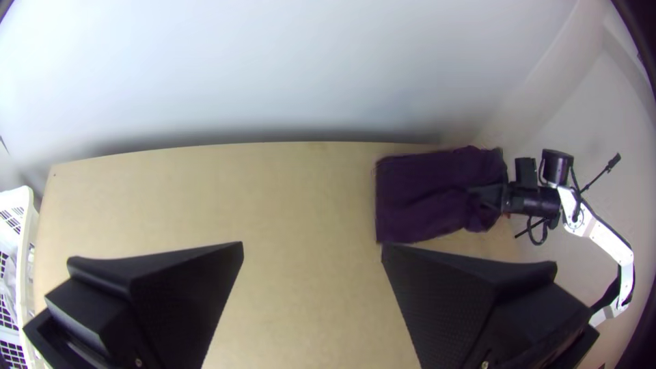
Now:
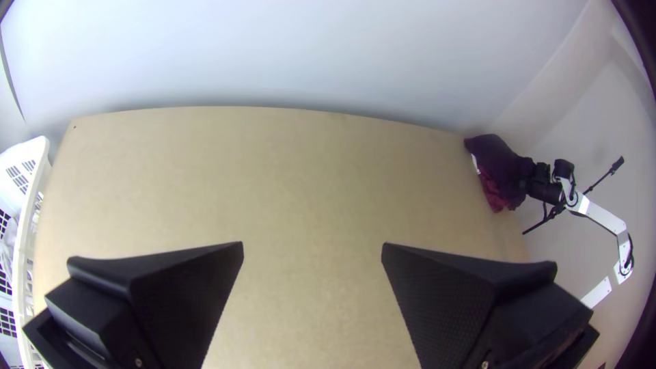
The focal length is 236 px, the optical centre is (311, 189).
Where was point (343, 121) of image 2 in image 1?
[322, 150]
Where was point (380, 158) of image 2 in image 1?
[362, 189]
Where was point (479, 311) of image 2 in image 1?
on the gripper
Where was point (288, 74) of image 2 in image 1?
[262, 101]
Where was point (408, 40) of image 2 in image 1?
[391, 53]
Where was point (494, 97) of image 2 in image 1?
[485, 101]
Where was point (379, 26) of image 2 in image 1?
[357, 41]
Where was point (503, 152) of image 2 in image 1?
[496, 161]
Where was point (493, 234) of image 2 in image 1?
[484, 251]
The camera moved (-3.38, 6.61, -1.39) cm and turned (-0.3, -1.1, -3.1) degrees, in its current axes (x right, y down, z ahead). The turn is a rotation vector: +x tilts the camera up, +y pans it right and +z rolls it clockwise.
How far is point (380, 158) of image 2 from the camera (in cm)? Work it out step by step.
Match in image 1: (362, 189)
Lens distortion: small
With the camera's turn undone = (362, 189) rotated by (0.3, 1.1, 3.1) degrees = (367, 191)
Parallax in y = 191 - 158 = 33 px
Pixels from centre = 191 - 189 = 2 px
Depth = (focal length × move down - pixels from centre × move ahead) / parallax = (236 × 6.61 - 2 × (-1.39)) / 33 = (1559.96 - (-2.78)) / 33 = 1562.74 / 33 = 47.4 cm
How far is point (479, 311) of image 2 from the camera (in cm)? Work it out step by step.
Match in image 1: it moves with the camera, so can't triangulate
Estimated depth ≈ 4.3 cm
